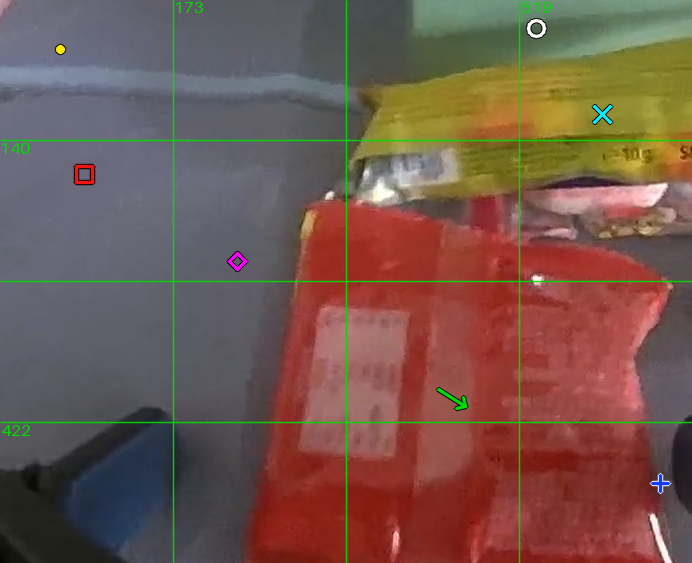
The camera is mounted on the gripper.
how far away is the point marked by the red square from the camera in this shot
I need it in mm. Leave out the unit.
194
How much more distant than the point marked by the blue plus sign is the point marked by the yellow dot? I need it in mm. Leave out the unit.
68
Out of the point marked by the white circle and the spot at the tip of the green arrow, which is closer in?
spot at the tip of the green arrow
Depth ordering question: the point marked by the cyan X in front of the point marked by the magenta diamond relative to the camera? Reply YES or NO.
YES
